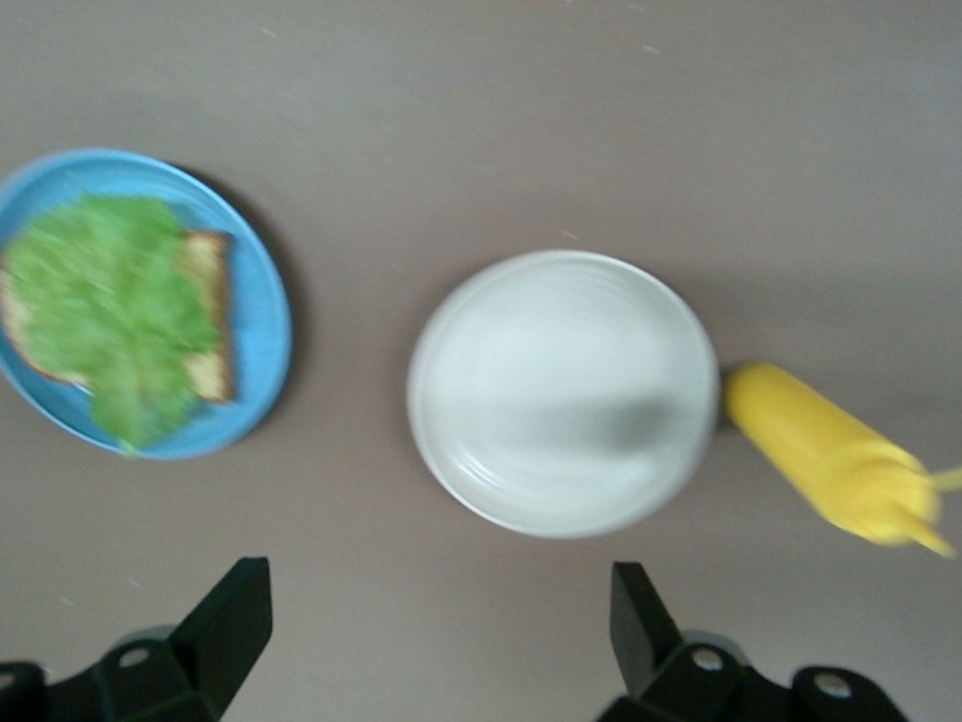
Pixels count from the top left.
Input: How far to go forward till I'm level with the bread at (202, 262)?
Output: 20.8 cm
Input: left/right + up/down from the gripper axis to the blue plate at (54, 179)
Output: left: 26.3 cm, then up: 15.3 cm
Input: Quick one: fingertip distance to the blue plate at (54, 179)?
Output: 37.9 cm
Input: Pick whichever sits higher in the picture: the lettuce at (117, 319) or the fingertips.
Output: the lettuce at (117, 319)
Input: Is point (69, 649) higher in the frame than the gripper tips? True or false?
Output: false
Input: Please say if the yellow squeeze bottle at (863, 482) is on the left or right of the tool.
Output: right
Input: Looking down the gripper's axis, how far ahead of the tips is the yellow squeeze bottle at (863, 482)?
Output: 10.9 cm
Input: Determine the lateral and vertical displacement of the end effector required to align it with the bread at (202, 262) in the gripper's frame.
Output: left: 16.2 cm, then up: 9.9 cm
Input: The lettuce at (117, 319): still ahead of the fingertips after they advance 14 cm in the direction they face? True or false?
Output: true
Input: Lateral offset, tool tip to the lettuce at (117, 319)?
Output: left: 21.4 cm
